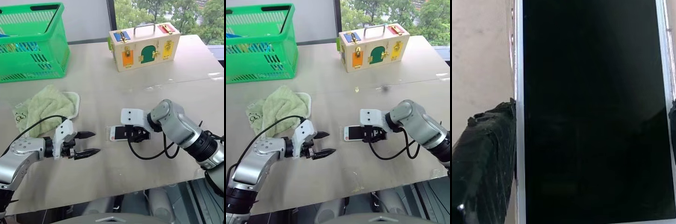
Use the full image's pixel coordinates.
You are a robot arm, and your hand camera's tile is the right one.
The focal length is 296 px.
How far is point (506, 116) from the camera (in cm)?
9.1
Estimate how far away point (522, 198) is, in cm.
9.2
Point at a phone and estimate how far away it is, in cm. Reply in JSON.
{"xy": [595, 109], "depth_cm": 9.9}
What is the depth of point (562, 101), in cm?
9.9
